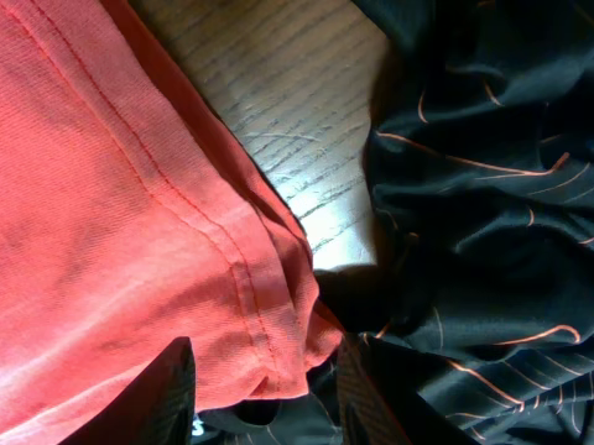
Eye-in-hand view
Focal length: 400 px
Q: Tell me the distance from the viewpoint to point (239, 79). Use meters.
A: 0.120m.
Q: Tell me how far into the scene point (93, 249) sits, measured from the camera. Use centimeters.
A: That's 13.2cm.
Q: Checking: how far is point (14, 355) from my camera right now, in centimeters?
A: That's 14.4cm.
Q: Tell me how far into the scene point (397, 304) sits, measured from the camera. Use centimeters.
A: Roughly 14.3cm from the viewpoint.
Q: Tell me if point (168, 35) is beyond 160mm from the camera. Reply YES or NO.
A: NO
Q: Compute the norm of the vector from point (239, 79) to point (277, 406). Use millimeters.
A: They're about 127mm apart.
